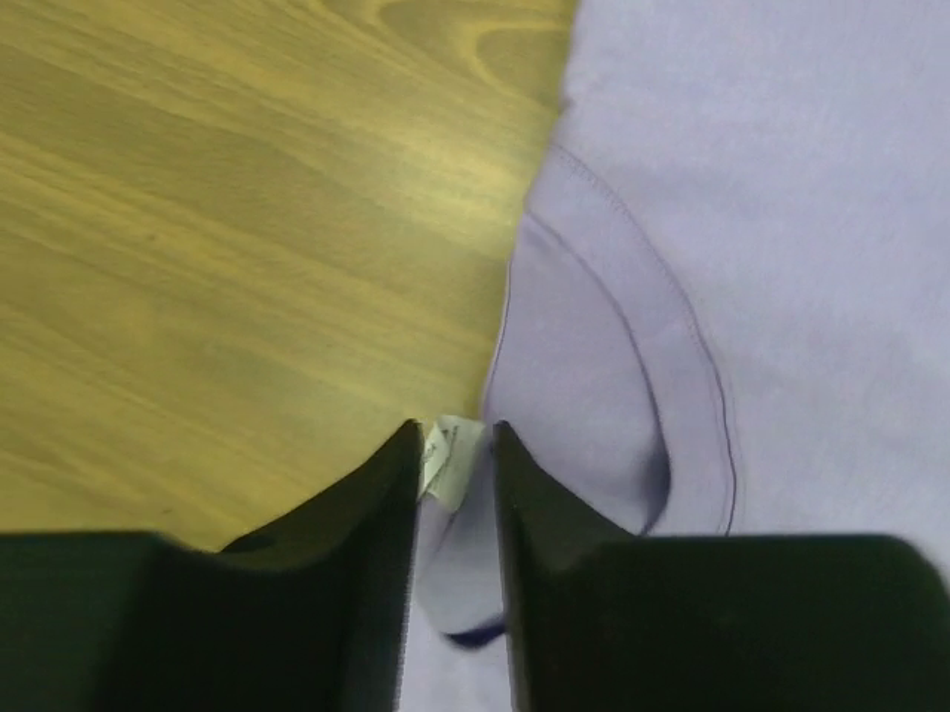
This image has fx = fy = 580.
Input: Assuming the gripper does not move, does the light purple cotton t-shirt at pixel (723, 355) need to slide leftward to line up with it? Answer yes or no.
Output: Yes.
Input: Imagine someone sliding the small white label at pixel (460, 430) over to the light purple cotton t-shirt at pixel (723, 355). Right or left, in the image?
Output: right
